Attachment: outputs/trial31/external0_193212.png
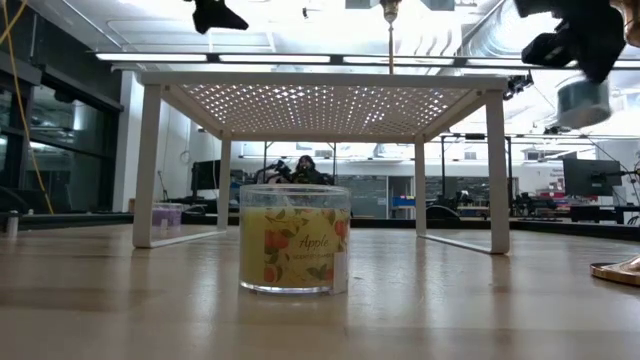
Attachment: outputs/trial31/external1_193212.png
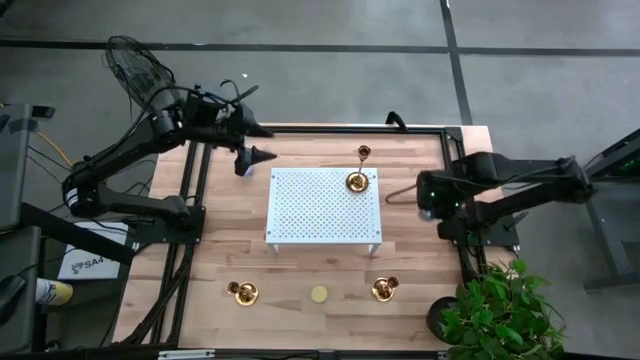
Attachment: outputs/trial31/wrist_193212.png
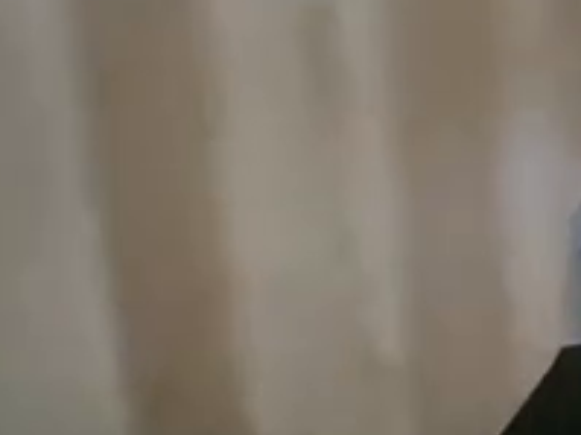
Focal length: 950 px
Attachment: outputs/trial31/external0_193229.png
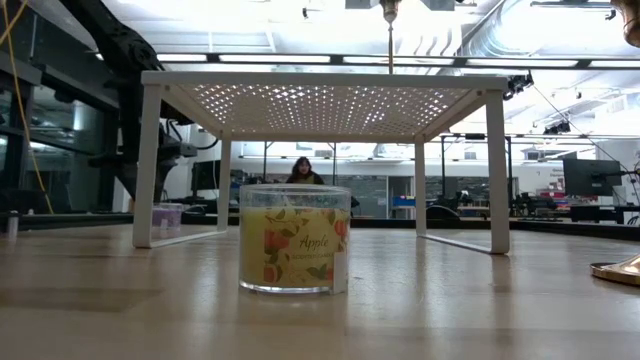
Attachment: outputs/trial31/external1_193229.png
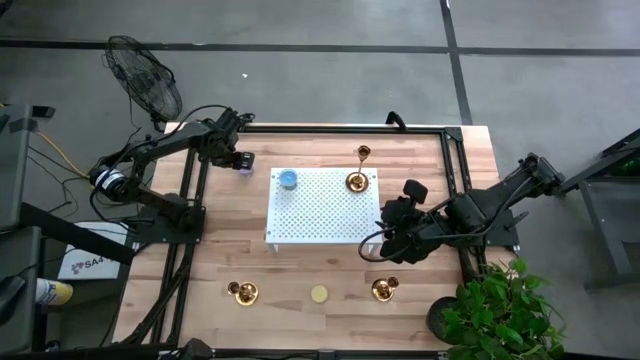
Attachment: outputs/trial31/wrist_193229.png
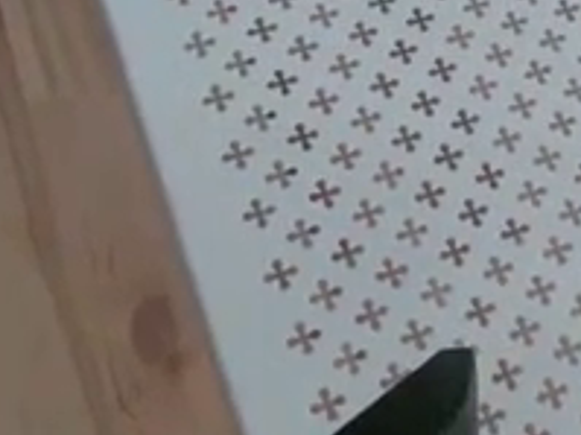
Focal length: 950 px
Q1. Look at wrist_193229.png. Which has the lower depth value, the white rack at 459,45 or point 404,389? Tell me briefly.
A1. It's point 404,389.

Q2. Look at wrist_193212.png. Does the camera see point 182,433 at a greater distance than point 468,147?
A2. Yes

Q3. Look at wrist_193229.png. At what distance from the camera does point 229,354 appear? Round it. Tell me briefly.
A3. About 9 inches.

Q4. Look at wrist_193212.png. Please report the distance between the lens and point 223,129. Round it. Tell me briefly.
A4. Somewhere near 12 inches.

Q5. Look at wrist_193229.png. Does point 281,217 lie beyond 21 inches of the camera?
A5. No

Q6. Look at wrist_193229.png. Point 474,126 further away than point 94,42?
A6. No

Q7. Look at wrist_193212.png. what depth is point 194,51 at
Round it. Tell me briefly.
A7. It's roughly 12 inches from the lens.

